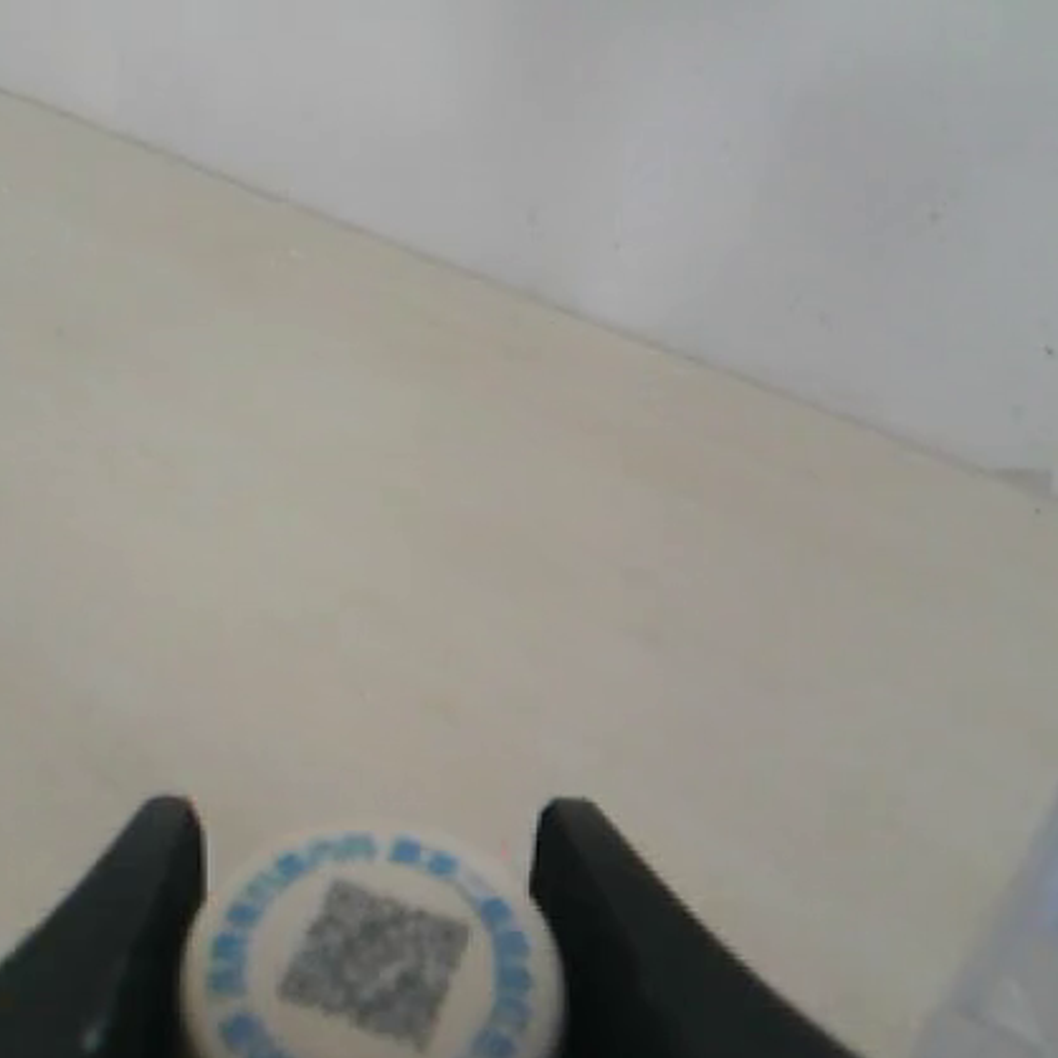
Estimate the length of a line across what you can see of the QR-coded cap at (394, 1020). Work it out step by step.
Real size ~ 2.7 cm
Edges: (183, 1020), (560, 1020)
Size in pixels = 560 - 183 = 377 px
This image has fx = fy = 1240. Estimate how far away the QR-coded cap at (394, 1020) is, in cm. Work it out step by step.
Distance = focal length * real size / size in pixels = 1240 * 2.7 / 377 = 8.9 cm
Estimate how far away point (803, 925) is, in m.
0.400
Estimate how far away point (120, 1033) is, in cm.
8.5
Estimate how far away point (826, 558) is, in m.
0.548
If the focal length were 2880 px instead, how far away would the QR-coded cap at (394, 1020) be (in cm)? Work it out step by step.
Distance = focal length * real size / size in pixels = 2880 * 2.7 / 377 = 20.6 cm
